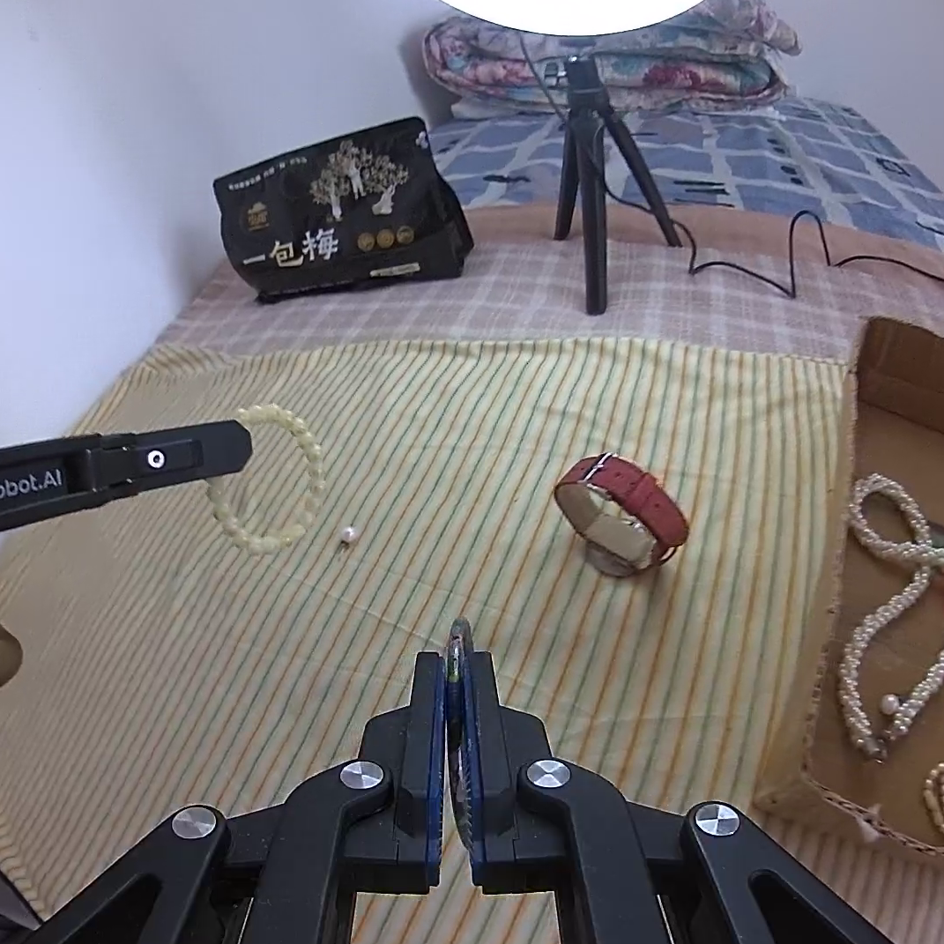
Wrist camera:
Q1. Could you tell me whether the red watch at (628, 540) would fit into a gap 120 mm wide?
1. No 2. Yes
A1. 2

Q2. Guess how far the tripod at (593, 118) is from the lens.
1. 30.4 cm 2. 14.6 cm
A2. 1

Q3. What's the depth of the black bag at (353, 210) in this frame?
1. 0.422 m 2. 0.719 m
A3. 1

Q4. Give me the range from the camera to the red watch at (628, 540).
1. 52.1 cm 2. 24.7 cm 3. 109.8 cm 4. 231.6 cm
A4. 2

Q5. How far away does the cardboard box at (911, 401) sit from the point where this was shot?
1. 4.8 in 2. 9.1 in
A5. 2

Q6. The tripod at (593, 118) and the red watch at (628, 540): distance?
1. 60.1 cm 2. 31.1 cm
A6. 2

